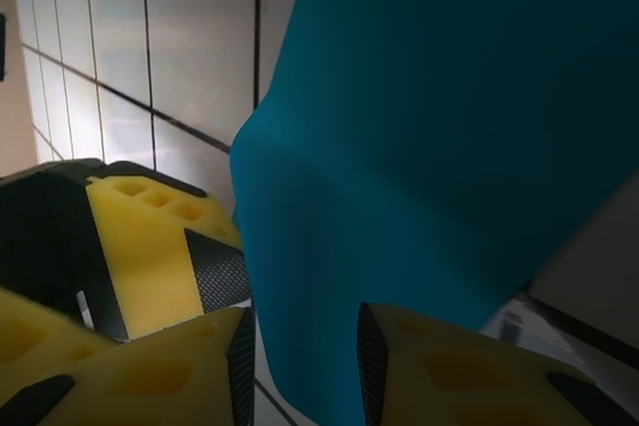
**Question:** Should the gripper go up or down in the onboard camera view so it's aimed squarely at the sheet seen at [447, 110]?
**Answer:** up

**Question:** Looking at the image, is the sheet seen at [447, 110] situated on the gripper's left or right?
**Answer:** right

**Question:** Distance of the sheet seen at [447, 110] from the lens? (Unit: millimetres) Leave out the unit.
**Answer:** 101

